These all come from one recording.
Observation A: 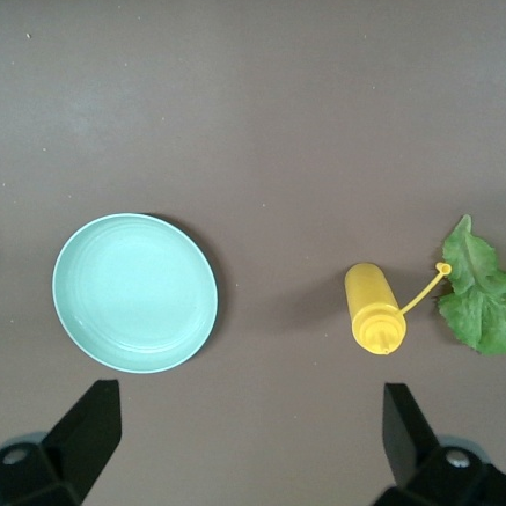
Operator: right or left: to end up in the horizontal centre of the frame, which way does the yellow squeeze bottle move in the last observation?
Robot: left
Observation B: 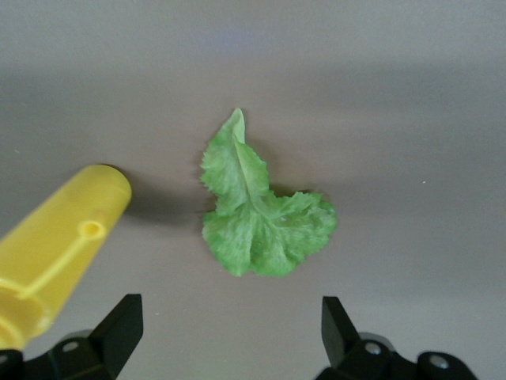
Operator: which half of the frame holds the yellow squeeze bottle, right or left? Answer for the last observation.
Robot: left
